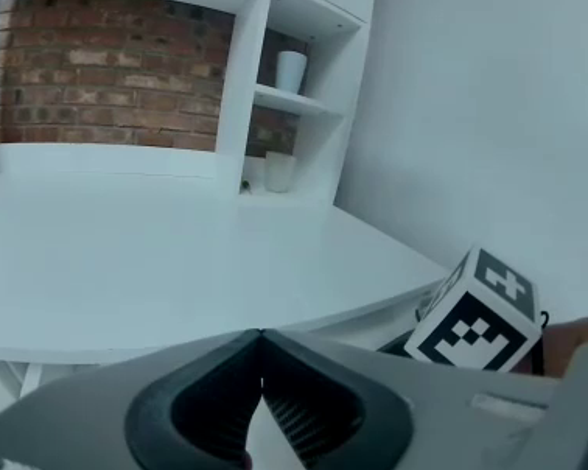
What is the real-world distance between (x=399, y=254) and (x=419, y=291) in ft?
0.364

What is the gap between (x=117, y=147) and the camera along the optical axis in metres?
0.514

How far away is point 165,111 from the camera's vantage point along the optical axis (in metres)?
0.603

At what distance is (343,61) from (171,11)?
0.538 meters

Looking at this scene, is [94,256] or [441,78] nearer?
[94,256]

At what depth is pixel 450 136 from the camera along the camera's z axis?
0.680 meters

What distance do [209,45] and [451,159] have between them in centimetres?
86.5

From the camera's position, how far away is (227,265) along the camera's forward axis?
27.4 centimetres

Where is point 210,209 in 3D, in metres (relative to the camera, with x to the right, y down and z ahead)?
(-0.161, -0.049, 0.435)

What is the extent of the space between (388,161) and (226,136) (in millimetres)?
645

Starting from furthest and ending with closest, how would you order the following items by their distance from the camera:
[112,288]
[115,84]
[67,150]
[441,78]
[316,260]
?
[441,78], [115,84], [67,150], [316,260], [112,288]

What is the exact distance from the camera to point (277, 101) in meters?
0.553

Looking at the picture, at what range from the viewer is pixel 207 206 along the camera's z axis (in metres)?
0.452

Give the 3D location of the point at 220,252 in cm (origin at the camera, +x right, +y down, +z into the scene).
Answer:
(-9.6, 2.4, 29.7)

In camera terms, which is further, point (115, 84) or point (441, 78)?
point (441, 78)

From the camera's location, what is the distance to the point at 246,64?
42.9 centimetres

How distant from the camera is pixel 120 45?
0.445 metres

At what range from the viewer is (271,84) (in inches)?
28.42

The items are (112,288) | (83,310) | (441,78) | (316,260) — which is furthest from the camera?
(441,78)

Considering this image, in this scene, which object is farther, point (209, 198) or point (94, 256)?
point (209, 198)

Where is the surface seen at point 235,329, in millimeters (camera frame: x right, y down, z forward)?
(-48, 80, 187)

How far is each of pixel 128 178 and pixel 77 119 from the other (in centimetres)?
27.9
